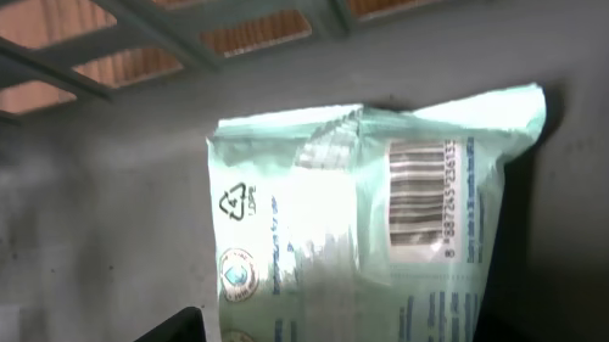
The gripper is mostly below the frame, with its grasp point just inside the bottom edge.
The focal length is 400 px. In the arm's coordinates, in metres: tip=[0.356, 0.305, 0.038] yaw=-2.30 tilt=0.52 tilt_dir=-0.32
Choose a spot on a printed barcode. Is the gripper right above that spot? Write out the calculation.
Printed barcode: at (417, 158)
Spot straight below the gripper: (330, 330)
Gap right in the picture ≈ 0.020 m
Gap up in the picture ≈ 0.039 m
Picture right, in the arm's axes = (cos(yaw), sin(yaw)) = (cos(-2.30), sin(-2.30)) = (-0.666, -0.746)
Picture up, in the arm's axes = (-sin(yaw), cos(yaw)) = (0.746, -0.666)
Move = gap right * picture right + gap up * picture up = 0.020 * (-0.666, -0.746) + 0.039 * (0.746, -0.666) = (0.016, -0.041) m
Goal = tip + move = (0.356, 0.305) + (0.016, -0.041) = (0.372, 0.264) m
Distance to move = sqrt(0.016^2 + (-0.041)^2) = 0.044 m
Lined up (within 0.02 m)? 0.044 >= 0.02, so no
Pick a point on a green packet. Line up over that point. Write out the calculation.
Green packet: at (357, 188)
Spot straight below the gripper: (330, 330)
Gap right in the picture ≈ 0.008 m
Gap up in the picture ≈ 0.034 m
Picture right, in the arm's axes = (cos(yaw), sin(yaw)) = (cos(-2.30), sin(-2.30)) = (-0.666, -0.746)
Picture up, in the arm's axes = (-sin(yaw), cos(yaw)) = (0.746, -0.666)
Move = gap right * picture right + gap up * picture up = 0.008 * (-0.666, -0.746) + 0.034 * (0.746, -0.666) = (0.020, -0.029) m
Goal = tip + move = (0.356, 0.305) + (0.020, -0.029) = (0.376, 0.276) m
Distance to move = sqrt(0.020^2 + (-0.029)^2) = 0.035 m
Lined up already (within 0.02 m)? 0.035 >= 0.02, so no
